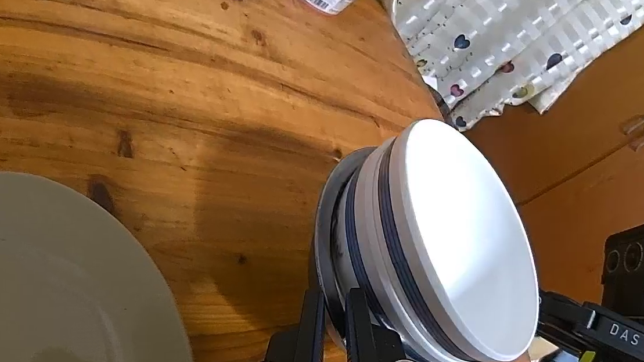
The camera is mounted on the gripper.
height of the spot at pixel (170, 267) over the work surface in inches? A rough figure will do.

0 inches

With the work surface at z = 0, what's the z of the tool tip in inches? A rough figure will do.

3 inches

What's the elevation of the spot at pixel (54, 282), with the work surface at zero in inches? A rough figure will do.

1 inch

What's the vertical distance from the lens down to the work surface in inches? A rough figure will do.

7 inches

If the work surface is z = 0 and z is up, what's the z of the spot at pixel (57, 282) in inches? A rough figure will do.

1 inch

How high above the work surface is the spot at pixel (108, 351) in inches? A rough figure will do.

1 inch

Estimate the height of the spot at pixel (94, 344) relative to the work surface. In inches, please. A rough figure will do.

1 inch

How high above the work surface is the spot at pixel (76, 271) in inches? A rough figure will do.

1 inch

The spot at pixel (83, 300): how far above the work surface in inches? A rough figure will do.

1 inch

